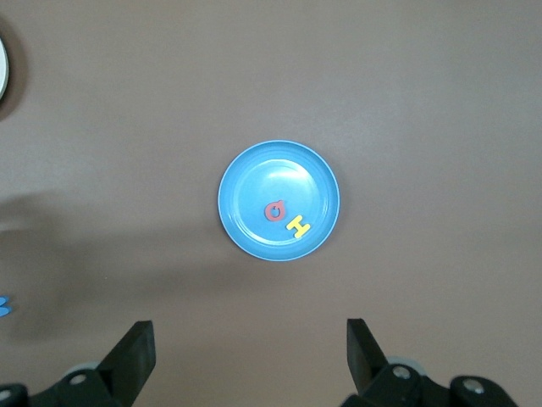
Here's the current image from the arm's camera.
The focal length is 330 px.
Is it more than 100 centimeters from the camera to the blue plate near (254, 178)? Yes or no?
No.
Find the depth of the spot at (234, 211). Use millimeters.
546 millimeters.
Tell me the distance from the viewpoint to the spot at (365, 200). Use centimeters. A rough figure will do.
56 centimeters.
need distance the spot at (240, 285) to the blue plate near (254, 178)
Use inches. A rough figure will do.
7 inches.
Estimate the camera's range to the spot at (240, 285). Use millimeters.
570 millimeters.
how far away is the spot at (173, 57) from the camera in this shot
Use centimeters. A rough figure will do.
54 centimeters.
